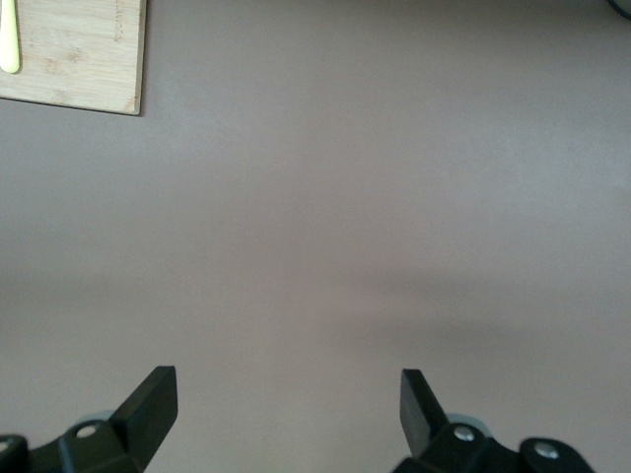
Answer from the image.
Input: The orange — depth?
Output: not in view
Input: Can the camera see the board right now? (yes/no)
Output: yes
